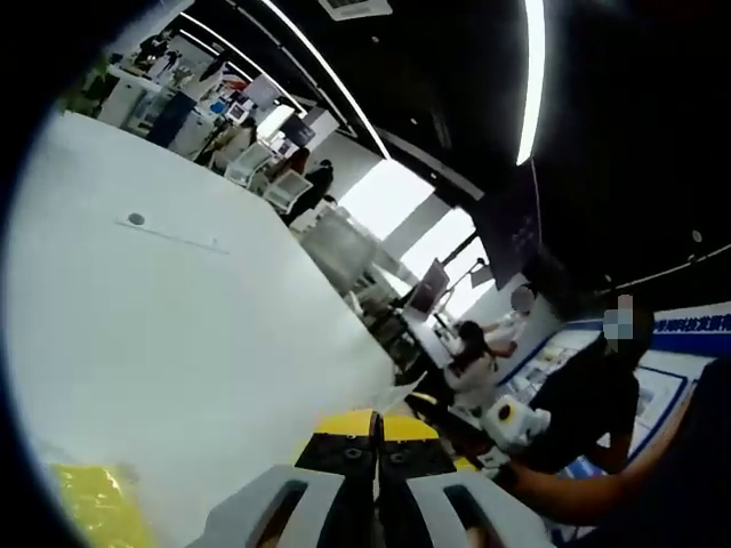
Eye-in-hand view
What's the straight distance from pixel 472,332 over to pixel 303,204, in cm? Digits only.
263
What's the z-distance of pixel 472,332 from the camera, in cm? Digits only.
164
Can you tell how far pixel 224,226 is from the camera, in cm? Digits only.
52
Is pixel 311,446 less than 5 centimeters from the camera?
nope
